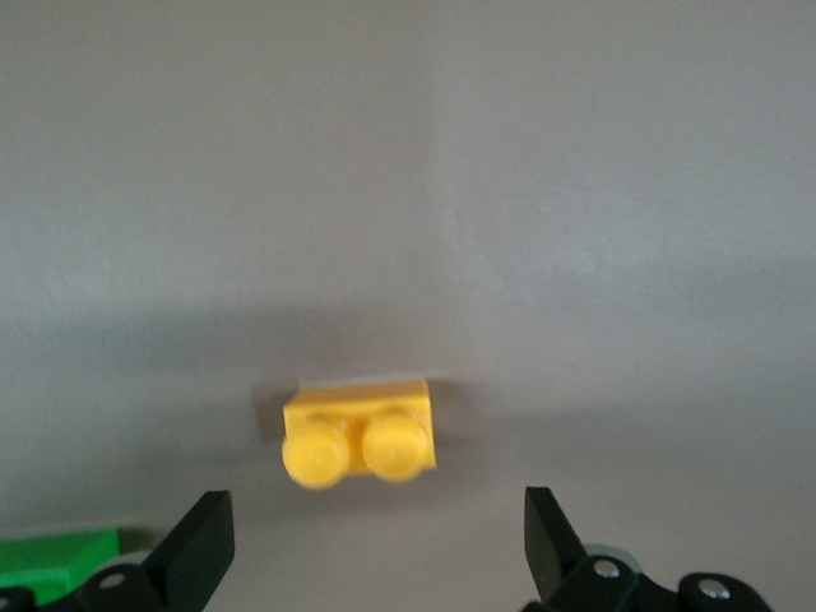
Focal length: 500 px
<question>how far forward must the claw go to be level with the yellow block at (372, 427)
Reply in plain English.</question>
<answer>Along the gripper's pointing direction, the yellow block at (372, 427) lies ahead of the fingertips by 40 millimetres.</answer>
